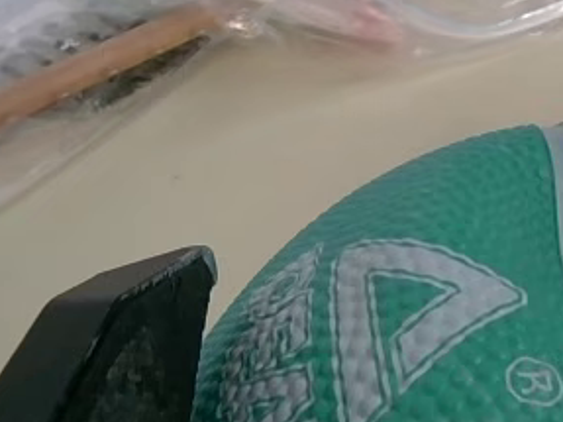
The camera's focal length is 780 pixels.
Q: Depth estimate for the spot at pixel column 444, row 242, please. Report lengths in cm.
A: 9.2
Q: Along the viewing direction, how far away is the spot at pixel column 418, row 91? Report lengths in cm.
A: 45.0
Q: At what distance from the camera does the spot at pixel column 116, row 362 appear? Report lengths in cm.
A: 7.2
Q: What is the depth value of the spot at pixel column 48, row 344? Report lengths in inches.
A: 2.8
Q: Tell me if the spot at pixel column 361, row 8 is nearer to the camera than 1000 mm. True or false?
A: True
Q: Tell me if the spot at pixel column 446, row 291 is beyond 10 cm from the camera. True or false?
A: False
